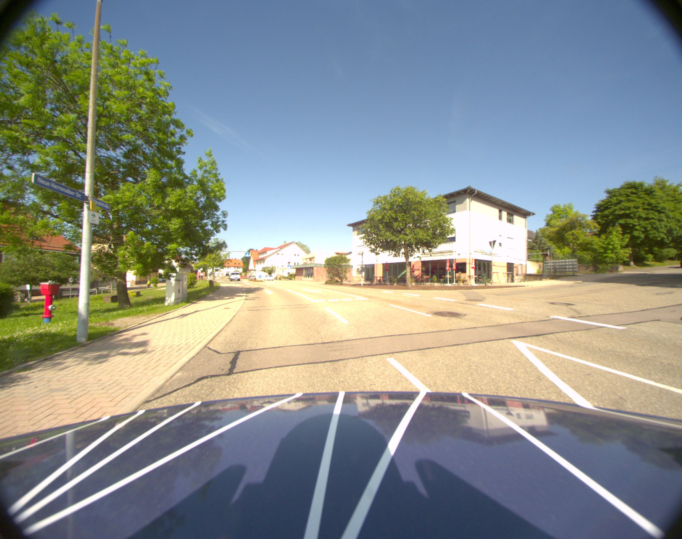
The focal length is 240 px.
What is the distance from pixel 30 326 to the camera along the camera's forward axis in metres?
7.86

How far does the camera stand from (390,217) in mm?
18006

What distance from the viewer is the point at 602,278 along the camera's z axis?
21565 mm

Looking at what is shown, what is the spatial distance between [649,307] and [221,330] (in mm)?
15877

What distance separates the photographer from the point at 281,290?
2092 centimetres

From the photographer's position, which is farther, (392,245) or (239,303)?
(392,245)

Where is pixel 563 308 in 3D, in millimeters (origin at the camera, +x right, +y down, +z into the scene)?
(9393, 1527, 10145)

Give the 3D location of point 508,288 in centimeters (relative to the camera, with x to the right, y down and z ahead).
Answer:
(1222, 122, 1760)

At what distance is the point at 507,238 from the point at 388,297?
19.7m

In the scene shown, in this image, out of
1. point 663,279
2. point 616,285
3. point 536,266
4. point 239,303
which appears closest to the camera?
point 239,303

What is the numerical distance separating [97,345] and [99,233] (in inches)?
296

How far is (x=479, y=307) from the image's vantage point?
10619 mm

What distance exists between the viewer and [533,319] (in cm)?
819

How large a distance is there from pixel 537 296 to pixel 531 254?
75.4ft

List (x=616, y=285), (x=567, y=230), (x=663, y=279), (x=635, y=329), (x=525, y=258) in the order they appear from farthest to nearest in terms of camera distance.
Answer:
(x=567, y=230) → (x=525, y=258) → (x=663, y=279) → (x=616, y=285) → (x=635, y=329)

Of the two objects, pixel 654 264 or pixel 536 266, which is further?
pixel 654 264

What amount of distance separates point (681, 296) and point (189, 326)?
21761mm

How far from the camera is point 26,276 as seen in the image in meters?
33.2

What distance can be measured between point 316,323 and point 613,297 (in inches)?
609

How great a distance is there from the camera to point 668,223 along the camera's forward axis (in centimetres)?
2797

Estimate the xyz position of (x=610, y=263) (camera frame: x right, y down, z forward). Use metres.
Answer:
(29.79, -0.95, 26.66)

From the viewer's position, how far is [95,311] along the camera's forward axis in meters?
13.8

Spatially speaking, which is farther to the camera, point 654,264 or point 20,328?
point 654,264
